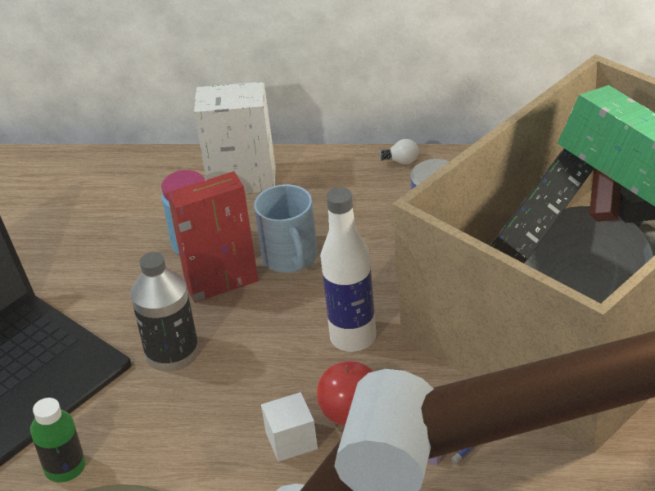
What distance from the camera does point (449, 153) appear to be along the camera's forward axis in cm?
205.9

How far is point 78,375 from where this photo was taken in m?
1.752

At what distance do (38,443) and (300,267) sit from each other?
0.432 m

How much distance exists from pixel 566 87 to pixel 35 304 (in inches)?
29.92

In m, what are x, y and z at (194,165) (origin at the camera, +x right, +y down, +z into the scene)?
(-0.201, -0.120, 2.089)

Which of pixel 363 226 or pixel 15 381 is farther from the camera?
pixel 363 226

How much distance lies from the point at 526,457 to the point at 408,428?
41.1cm

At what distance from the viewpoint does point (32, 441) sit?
1.684m

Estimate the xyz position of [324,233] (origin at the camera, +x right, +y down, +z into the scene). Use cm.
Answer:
(-0.4, -1.7, 194.2)

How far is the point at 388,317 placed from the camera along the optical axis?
5.914ft

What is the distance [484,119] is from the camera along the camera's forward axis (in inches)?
82.53

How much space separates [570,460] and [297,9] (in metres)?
0.788

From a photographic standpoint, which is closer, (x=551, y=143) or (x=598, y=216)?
(x=598, y=216)

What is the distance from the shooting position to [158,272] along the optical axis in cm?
168.0

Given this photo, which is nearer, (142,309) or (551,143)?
(142,309)

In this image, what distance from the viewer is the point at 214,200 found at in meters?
1.766

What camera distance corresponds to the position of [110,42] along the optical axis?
208.1 centimetres

